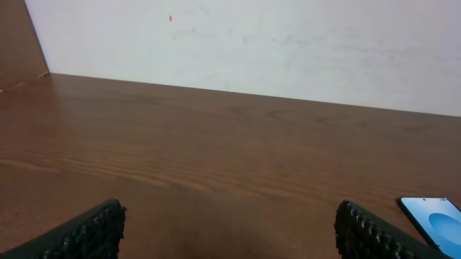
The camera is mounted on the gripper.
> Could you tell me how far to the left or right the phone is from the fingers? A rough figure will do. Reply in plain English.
About 27 centimeters right, I think.
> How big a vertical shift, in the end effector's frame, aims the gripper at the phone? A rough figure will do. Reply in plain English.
Approximately 16 centimeters down.
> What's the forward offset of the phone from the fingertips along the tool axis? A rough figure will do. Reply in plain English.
Something like 16 centimeters.
